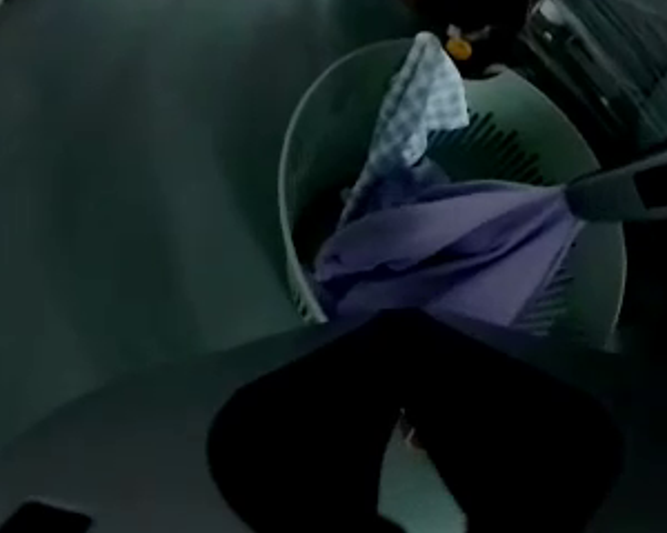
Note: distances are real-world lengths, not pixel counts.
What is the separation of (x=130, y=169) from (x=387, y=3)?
2.602ft

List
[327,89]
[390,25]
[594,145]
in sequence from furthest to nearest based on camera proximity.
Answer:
[390,25], [594,145], [327,89]

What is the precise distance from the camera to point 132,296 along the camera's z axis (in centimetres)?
46.4

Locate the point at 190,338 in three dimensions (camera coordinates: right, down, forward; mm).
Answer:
(-191, 102, 466)

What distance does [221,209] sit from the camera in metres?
0.52

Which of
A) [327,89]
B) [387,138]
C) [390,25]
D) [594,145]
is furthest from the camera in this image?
[390,25]

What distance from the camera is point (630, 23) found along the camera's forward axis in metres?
0.29

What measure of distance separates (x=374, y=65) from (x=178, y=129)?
0.40 meters

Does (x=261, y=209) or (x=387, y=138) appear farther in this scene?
(x=261, y=209)

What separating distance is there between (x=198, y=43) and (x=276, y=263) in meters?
0.50

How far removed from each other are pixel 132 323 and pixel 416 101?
0.47 m

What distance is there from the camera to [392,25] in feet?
2.34

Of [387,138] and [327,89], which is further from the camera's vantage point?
[387,138]

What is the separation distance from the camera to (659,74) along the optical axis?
0.947ft

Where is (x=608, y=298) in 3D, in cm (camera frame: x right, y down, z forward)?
(24.2, 4.6, 25.5)

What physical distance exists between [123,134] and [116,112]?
5.5 centimetres

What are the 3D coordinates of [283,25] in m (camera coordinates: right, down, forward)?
(-0.137, -0.539, 0.643)

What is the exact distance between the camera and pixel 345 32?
67.3 cm

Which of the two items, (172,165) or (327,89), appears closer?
(327,89)

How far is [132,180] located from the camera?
501 mm

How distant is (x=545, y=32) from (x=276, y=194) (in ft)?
1.88

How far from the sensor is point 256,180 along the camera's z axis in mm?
537

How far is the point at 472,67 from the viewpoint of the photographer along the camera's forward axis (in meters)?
0.62
